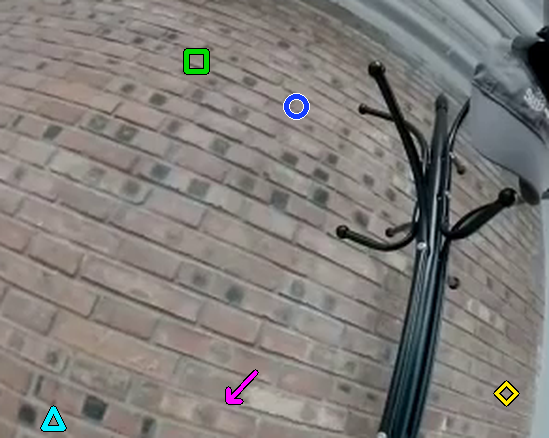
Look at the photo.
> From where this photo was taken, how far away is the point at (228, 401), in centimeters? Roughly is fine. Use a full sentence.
The distance from the camera to the point at (228, 401) comes out to 45 centimetres.
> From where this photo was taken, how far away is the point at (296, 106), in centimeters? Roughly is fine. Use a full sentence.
By my estimate, the point at (296, 106) is 80 centimetres from the camera.
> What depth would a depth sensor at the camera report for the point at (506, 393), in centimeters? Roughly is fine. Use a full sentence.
The camera is separated from the point at (506, 393) by 63 centimetres.
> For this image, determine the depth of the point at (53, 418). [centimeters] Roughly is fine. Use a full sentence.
Seen from the camera, the point at (53, 418) lies at a depth of 35 centimetres.
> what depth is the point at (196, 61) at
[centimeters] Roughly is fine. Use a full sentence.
From the lens, the point at (196, 61) is about 78 centimetres away.
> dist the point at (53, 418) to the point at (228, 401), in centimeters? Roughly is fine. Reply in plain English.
Straight-line distance, the point at (53, 418) to the point at (228, 401): 33 centimetres.
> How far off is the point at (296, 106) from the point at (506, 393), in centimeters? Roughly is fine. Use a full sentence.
The point at (296, 106) lies at a distance from the point at (506, 393) of about 111 centimetres.
